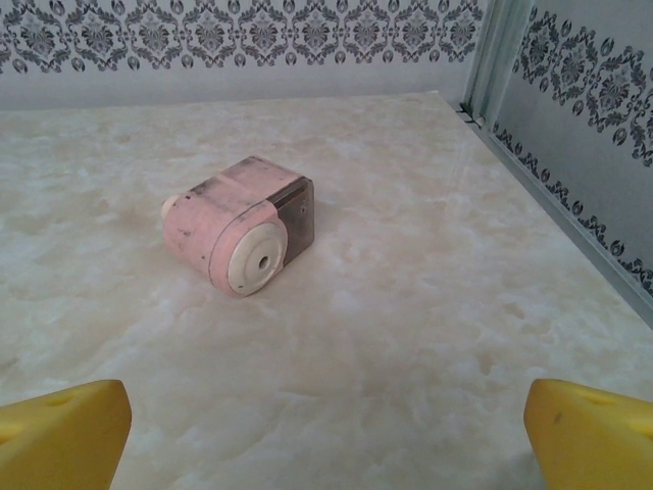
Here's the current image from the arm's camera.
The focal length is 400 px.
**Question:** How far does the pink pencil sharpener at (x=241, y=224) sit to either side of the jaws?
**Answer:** It's 1.9 inches left.

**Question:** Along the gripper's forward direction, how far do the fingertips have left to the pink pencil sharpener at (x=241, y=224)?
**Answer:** Roughly 5.6 inches ahead of the tips.

